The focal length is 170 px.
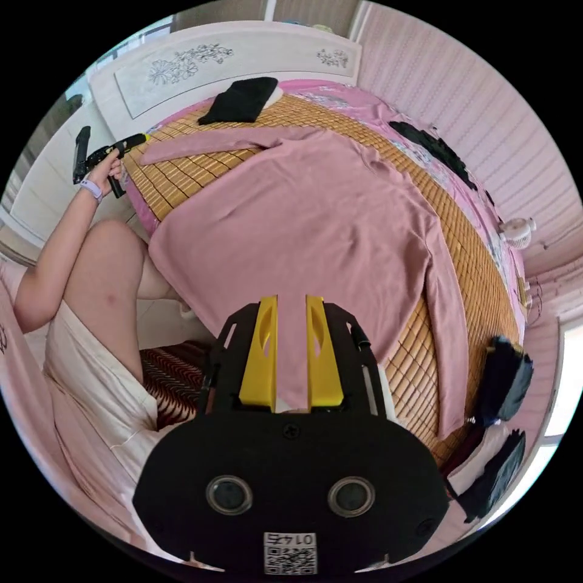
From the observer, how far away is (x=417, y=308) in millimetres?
358

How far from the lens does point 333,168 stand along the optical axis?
40.2 cm

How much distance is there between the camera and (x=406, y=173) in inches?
16.52

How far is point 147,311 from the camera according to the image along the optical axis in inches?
33.58

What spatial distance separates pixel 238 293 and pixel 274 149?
1.394 ft

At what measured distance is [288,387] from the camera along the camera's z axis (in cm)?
29.5

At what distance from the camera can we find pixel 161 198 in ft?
1.07

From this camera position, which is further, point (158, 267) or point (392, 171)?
point (392, 171)

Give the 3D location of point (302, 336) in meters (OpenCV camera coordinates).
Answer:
(0.018, 0.074, 0.309)

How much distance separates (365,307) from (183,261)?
1.286 feet

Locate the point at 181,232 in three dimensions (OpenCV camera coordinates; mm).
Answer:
(-248, -142, 315)

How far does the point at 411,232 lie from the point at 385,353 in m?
0.34

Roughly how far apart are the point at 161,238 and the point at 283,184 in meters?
0.32

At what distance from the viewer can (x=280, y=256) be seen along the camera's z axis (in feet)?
1.09

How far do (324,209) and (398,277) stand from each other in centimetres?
23.7

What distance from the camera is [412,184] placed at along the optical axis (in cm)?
41.5

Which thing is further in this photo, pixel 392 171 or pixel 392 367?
pixel 392 171

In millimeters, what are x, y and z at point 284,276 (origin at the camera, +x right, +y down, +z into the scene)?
(-15, -40, 327)

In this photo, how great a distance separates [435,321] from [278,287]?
40.1cm

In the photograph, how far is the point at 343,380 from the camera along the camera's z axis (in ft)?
0.21

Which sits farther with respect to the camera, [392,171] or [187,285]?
[392,171]
